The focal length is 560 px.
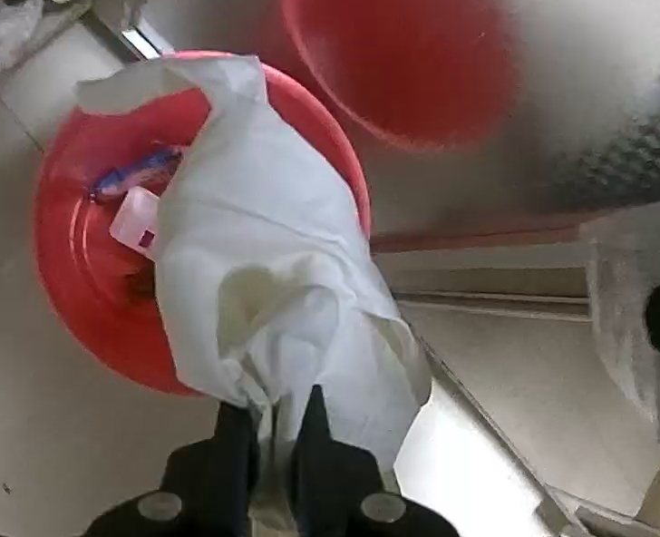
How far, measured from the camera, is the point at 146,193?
46.7cm

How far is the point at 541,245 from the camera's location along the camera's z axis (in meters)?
0.322

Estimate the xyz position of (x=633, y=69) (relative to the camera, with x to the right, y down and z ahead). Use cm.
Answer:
(12.3, -7.6, 18.8)

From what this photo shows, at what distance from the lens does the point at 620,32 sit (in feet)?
0.584

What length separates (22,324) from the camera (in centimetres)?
48.1

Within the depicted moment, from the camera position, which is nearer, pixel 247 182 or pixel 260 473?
pixel 260 473

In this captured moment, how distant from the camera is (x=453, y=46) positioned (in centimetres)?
24.6

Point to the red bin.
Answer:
(81, 226)

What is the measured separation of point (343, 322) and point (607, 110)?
16.7cm

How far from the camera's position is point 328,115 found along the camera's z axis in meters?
0.348

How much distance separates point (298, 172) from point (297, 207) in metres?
0.010

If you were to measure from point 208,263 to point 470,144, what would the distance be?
0.212m

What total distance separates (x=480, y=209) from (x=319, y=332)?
9.75 inches

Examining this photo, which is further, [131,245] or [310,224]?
[131,245]

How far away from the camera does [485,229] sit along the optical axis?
35.6cm

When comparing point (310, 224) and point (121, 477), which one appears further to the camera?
point (121, 477)

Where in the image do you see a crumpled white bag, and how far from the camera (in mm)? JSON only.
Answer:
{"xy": [271, 235], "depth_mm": 133}

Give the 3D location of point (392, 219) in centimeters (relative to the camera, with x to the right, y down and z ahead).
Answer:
(4.9, -3.8, 43.8)

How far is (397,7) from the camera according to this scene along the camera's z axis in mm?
249
